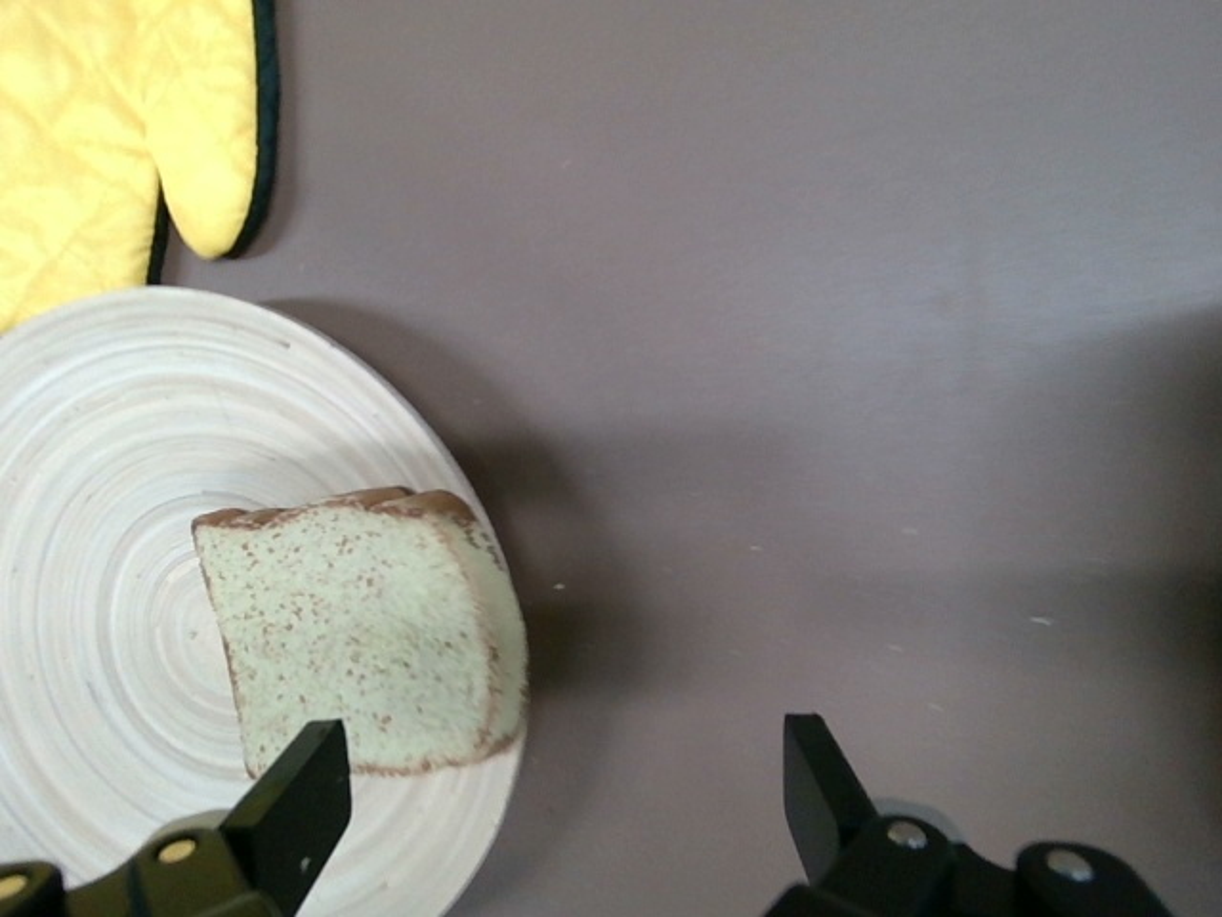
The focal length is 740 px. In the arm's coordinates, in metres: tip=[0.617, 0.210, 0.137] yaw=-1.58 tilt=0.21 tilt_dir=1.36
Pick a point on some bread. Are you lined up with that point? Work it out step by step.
Bread: at (367, 606)
Spot straight below the gripper: (656, 580)
Gap right in the picture: about -0.107 m
Gap up in the picture: about -0.004 m
Picture right, in the arm's axes = (cos(yaw), sin(yaw)) = (cos(-1.58), sin(-1.58)) = (-0.009, -1.000)
Picture up, in the arm's axes = (-sin(yaw), cos(yaw)) = (1.000, -0.009)
Move = gap right * picture right + gap up * picture up = -0.107 * (-0.009, -1.000) + (-0.004) * (1.000, -0.009) = (-0.003, 0.107) m
Target = tip + move = (0.617, 0.210) + (-0.003, 0.107) = (0.614, 0.317) m
Distance to move = sqrt((-0.003)^2 + 0.107^2) = 0.107 m
Lined up (within 0.02 m)? 0.107 >= 0.02, so no
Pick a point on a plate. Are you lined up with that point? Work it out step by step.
Plate: at (159, 405)
Spot straight below the gripper: (656, 580)
Gap right in the picture: about -0.207 m
Gap up in the picture: about 0.075 m
Picture right, in the arm's axes = (cos(yaw), sin(yaw)) = (cos(-1.58), sin(-1.58)) = (-0.009, -1.000)
Picture up, in the arm's axes = (-sin(yaw), cos(yaw)) = (1.000, -0.009)
Move = gap right * picture right + gap up * picture up = -0.207 * (-0.009, -1.000) + 0.075 * (1.000, -0.009) = (0.077, 0.206) m
Target = tip + move = (0.617, 0.210) + (0.077, 0.206) = (0.694, 0.416) m
Distance to move = sqrt(0.077^2 + 0.206^2) = 0.220 m
Lined up (within 0.02 m)? 0.220 >= 0.02, so no
